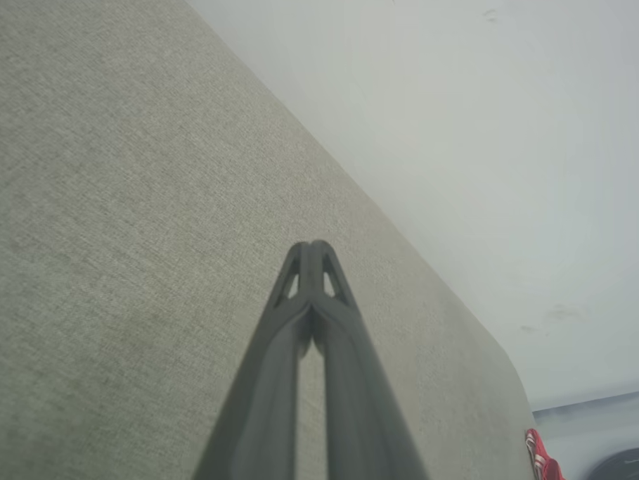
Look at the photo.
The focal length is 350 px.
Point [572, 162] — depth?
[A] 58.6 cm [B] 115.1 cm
A
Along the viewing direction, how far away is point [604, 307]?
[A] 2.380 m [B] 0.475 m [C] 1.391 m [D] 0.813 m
D
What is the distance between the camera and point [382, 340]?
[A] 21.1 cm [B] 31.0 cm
B
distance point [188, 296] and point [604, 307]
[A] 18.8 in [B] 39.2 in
B
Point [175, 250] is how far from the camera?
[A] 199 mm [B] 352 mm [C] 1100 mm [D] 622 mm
A
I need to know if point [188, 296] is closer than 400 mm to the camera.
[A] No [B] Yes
B
